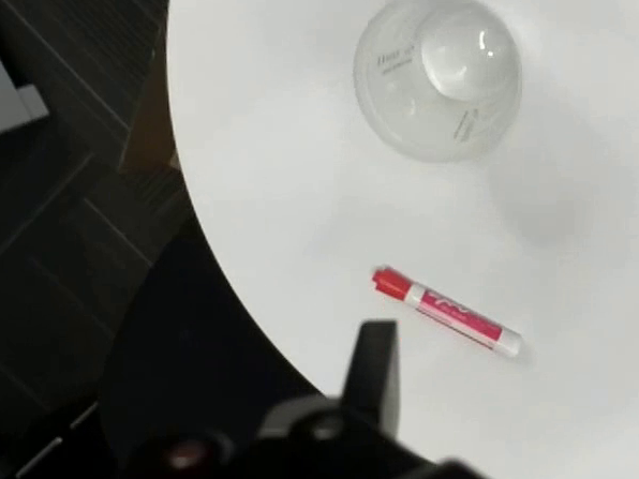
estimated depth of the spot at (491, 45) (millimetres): 496
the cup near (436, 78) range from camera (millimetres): 523
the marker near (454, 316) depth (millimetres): 568
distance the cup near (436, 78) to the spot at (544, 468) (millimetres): 318
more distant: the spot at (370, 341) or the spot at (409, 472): spot at (370, 341)
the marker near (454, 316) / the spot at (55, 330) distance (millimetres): 1211
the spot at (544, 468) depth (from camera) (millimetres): 603
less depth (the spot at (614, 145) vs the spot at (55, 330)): spot at (614, 145)
